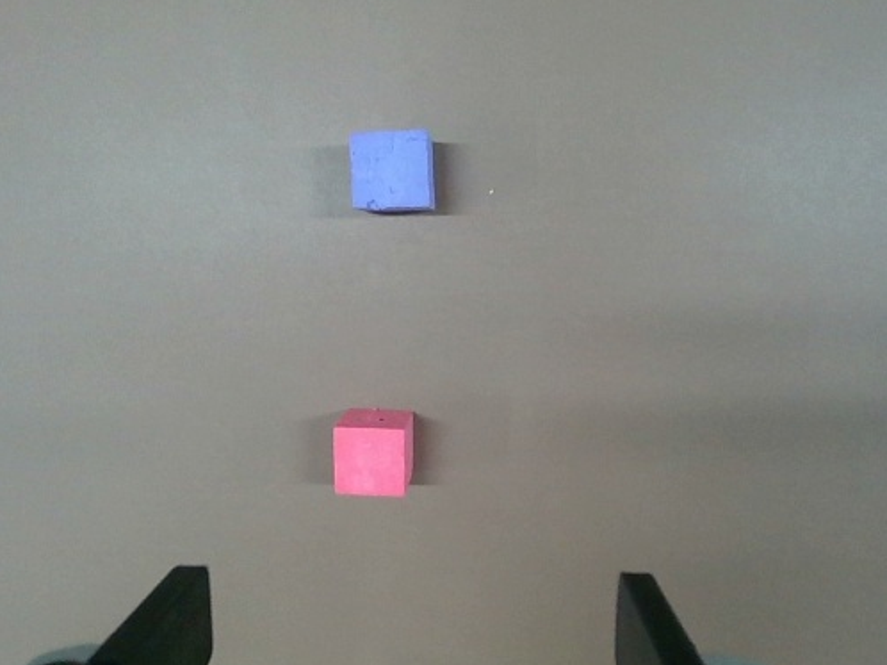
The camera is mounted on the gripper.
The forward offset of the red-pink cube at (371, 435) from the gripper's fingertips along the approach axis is 16.1 in.
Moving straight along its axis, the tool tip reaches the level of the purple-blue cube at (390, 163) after 15.5 in.
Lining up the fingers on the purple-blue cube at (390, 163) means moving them 1.7 in left and 6.9 in up.
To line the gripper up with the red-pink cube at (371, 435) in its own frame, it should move 2.5 in left and 1.8 in down.
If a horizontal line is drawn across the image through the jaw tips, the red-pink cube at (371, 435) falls above it.
